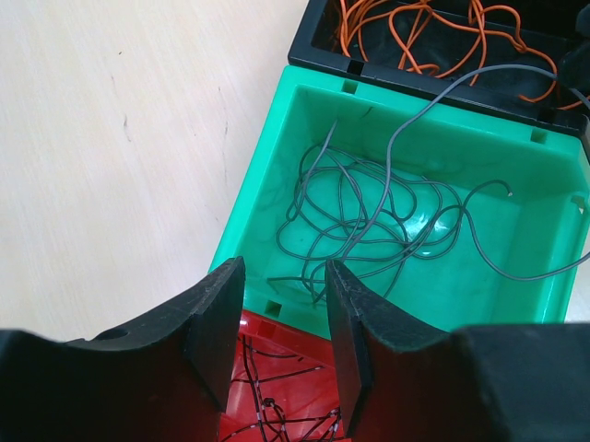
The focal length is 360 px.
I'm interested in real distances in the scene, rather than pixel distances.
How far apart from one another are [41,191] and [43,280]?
0.223ft

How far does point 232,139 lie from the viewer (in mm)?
259

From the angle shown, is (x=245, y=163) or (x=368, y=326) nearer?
(x=368, y=326)

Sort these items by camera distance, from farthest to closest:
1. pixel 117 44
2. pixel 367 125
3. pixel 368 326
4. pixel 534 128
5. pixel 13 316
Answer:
1. pixel 117 44
2. pixel 13 316
3. pixel 367 125
4. pixel 534 128
5. pixel 368 326

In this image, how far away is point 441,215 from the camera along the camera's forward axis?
231 millimetres

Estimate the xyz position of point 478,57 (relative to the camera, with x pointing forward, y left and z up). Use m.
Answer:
(0.242, -0.123, 0.115)

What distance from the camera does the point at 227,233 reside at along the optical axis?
0.548 ft

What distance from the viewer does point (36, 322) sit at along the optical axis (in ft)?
0.840

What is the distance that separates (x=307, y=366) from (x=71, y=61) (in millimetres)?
296

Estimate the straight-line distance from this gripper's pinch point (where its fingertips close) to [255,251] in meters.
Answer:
0.050

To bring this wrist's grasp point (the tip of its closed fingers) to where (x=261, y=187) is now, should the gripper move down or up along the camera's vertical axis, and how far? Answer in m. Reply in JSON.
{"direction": "up", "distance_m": 0.035}

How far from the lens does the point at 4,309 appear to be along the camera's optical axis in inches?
10.26

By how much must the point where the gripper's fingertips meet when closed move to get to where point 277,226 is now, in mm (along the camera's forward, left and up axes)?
(77, 6, 16)

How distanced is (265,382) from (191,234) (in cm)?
11.1

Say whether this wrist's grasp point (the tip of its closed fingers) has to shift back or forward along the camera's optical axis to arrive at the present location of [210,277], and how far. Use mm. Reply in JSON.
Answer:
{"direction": "back", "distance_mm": 30}

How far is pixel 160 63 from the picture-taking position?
27.6cm

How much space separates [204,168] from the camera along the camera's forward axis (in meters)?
0.259

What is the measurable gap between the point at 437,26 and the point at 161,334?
0.271 metres

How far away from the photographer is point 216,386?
101 mm

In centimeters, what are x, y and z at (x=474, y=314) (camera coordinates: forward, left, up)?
(22.0, -10.9, -5.4)

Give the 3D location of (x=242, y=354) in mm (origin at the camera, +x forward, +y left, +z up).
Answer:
(232, 35, -83)

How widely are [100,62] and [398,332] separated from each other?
0.313m

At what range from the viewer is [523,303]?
0.624 feet

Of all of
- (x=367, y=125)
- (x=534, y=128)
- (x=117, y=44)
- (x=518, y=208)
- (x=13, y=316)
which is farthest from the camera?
(x=117, y=44)

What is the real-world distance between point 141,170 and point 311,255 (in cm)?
14.0

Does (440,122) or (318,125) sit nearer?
(440,122)

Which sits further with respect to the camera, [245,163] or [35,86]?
[35,86]
